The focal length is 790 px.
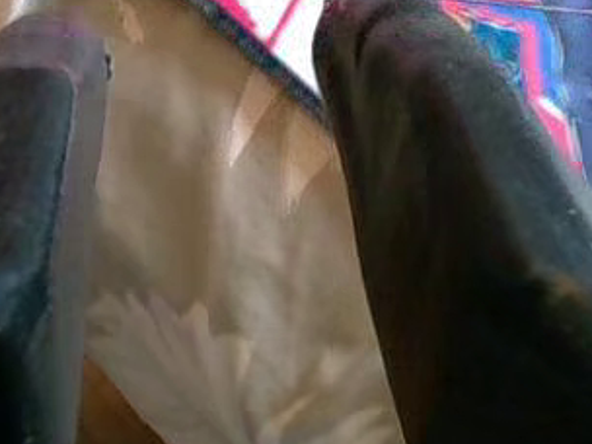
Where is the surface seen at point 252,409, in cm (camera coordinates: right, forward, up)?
(-1.4, 24.3, -5.6)

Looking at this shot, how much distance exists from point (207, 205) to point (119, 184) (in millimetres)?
32

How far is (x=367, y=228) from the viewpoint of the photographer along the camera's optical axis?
0.089m

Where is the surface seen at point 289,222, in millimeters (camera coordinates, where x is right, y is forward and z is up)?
(-3, 232, 0)

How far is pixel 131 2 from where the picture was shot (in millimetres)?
246

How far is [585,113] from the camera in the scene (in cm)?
23.0

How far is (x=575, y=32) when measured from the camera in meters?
0.239

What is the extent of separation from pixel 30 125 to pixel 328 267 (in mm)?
169

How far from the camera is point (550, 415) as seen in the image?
0.255 ft

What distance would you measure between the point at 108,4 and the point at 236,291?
10.2 centimetres

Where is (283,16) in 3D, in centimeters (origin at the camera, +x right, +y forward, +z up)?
(-0.4, 23.3, 6.2)

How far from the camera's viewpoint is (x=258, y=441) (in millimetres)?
246

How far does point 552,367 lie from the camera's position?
7.6 centimetres

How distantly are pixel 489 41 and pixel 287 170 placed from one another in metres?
0.072

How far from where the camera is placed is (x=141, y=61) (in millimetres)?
244

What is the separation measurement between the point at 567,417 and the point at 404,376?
1.6 cm

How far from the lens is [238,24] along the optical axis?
0.232 m

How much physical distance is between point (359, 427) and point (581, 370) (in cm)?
16.3
